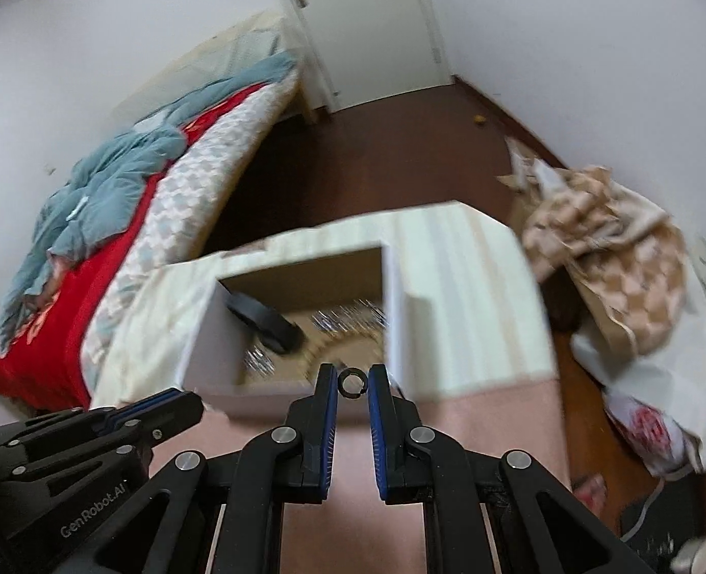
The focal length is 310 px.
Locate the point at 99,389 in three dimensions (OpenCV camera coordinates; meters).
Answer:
(-0.389, 0.154, 0.345)

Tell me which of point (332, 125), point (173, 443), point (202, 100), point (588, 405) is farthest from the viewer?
point (332, 125)

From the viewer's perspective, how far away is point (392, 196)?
116.1 centimetres

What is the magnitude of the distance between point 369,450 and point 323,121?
218.5 cm

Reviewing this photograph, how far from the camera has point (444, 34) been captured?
5.091 ft

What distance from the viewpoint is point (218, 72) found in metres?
1.614

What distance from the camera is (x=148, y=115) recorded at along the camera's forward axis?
69.24 inches

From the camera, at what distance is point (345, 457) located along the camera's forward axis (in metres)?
0.216

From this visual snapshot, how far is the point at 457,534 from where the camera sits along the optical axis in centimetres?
4.1

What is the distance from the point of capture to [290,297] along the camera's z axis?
0.305 m

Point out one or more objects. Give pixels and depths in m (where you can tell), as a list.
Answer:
- ring (352, 383)
- box (395, 303): 0.206 m

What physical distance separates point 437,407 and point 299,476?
181 mm

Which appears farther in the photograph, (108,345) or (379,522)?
(108,345)

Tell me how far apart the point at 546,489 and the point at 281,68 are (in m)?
1.907

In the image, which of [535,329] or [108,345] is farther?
[108,345]

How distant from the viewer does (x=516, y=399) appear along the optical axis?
20.2cm

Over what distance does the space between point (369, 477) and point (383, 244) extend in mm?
180

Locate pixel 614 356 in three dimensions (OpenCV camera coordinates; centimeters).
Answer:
(44.4, 11.4, 38.5)
